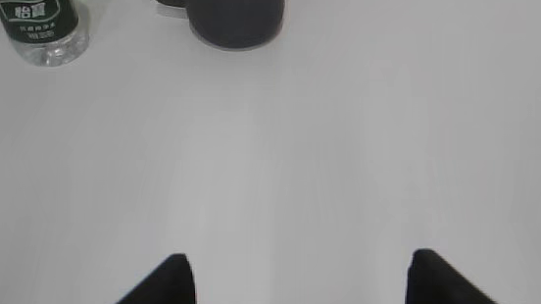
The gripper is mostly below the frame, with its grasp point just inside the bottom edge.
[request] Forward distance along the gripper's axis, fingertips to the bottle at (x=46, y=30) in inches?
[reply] 11.8 inches
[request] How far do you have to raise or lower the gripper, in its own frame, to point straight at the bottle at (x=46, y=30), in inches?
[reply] up: 1.2 inches
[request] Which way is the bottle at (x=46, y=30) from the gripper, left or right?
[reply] left
